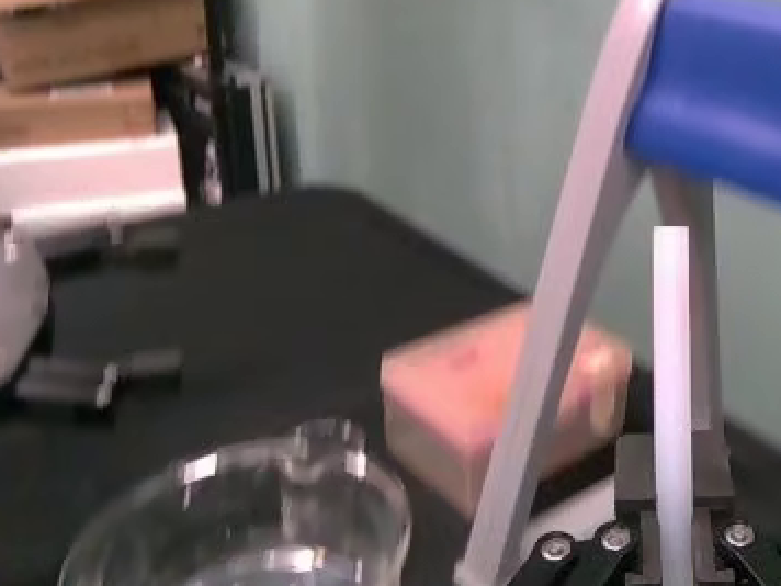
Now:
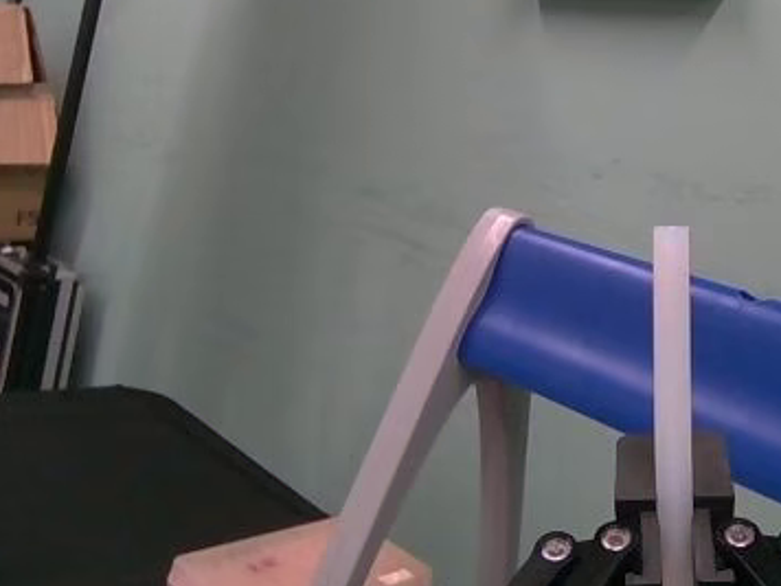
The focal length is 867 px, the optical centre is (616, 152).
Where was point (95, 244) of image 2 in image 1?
[270, 45]
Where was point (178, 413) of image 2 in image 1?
[368, 206]
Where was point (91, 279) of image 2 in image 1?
[275, 80]
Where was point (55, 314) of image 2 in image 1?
[253, 117]
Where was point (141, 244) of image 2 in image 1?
[309, 40]
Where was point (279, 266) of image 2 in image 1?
[438, 46]
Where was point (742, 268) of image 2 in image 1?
out of view
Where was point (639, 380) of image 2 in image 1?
out of view
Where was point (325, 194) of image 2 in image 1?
out of view
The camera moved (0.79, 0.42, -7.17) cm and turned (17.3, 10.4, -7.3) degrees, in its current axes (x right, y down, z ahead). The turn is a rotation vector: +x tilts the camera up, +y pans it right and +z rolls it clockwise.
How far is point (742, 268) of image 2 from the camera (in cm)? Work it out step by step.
Match in image 1: out of view, so can't triangulate
Depth by eye ≈ 76.9 cm
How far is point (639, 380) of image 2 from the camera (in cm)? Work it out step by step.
Match in image 1: out of view, so can't triangulate
Depth by eye ≈ 34.6 cm
